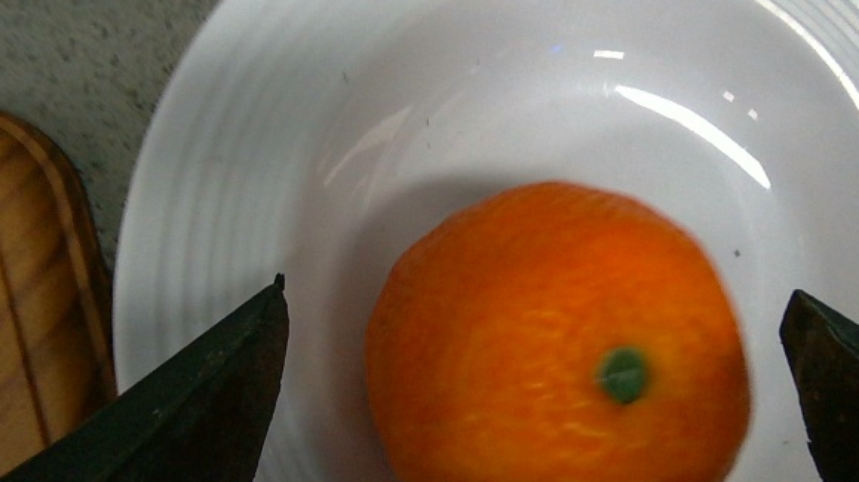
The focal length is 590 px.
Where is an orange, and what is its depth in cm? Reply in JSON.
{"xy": [558, 378], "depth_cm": 8.4}
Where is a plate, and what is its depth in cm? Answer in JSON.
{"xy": [614, 15], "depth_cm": 15.7}
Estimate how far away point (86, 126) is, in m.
0.146
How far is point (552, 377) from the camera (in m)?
0.085
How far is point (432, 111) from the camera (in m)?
0.148
